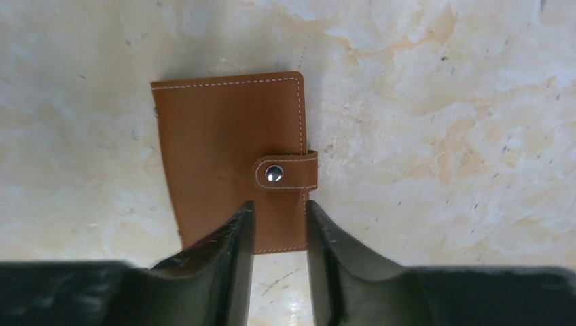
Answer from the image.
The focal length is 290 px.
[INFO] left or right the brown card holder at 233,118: Left
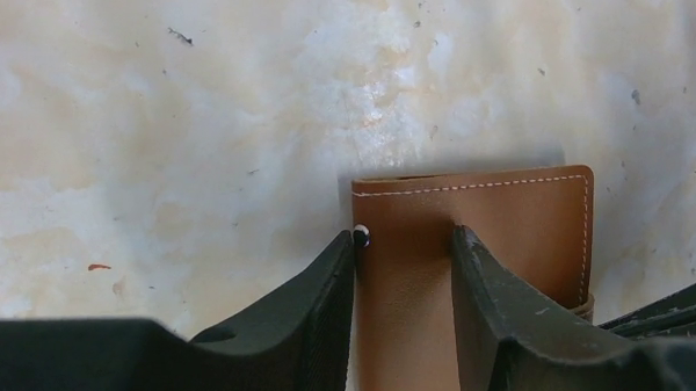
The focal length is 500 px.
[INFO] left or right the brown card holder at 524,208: Right
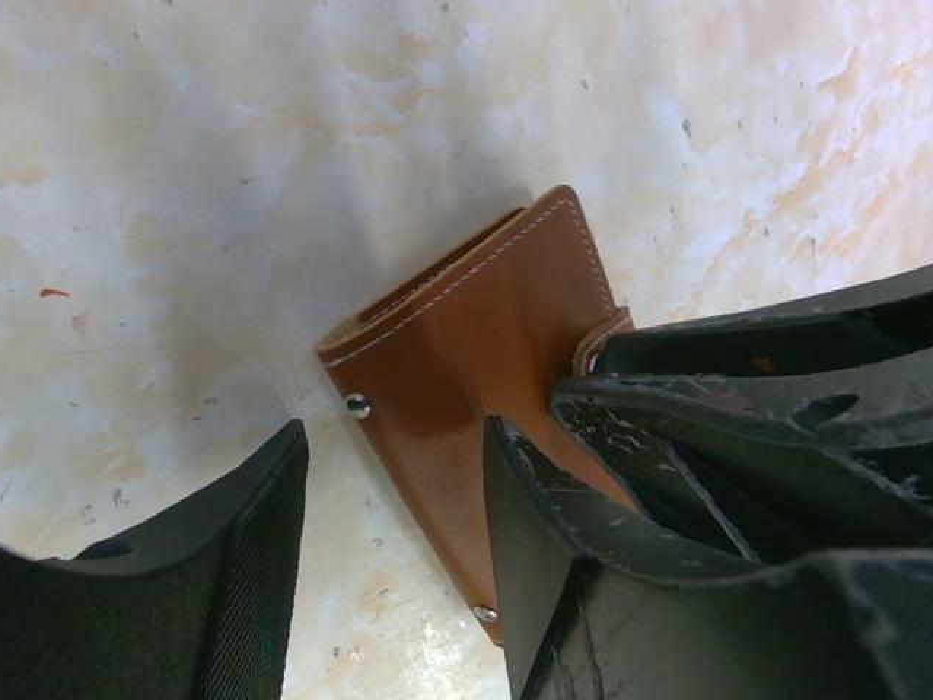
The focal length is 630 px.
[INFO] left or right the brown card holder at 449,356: Right
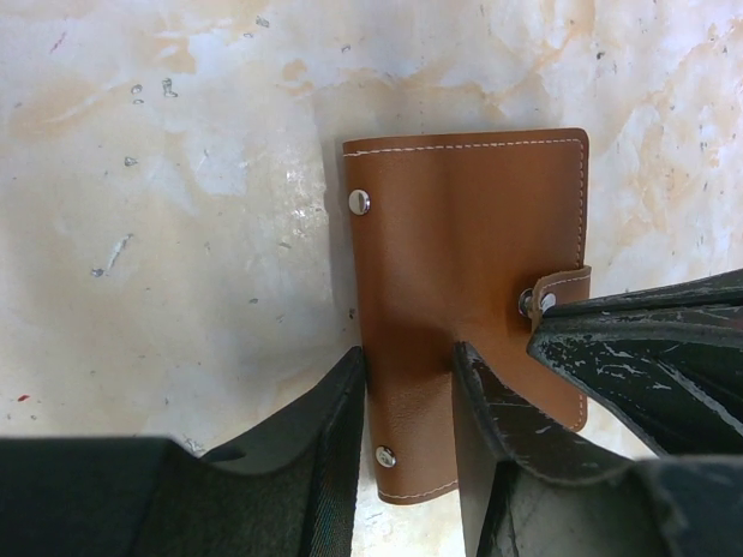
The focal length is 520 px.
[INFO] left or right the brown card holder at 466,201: Right
